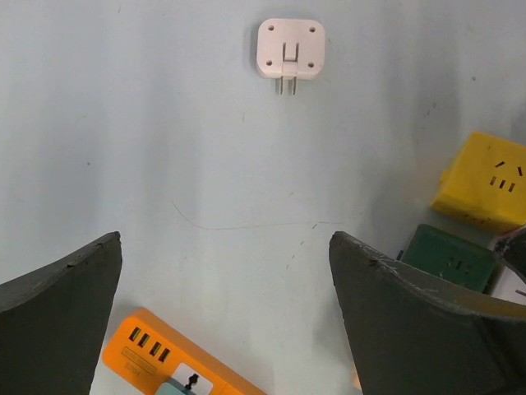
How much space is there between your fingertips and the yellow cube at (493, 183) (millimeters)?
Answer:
About 242 millimeters.
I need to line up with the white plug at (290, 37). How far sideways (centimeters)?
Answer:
I'd say 6.2 centimeters to the right.
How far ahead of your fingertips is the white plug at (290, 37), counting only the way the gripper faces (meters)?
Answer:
0.257 meters along the approach axis.
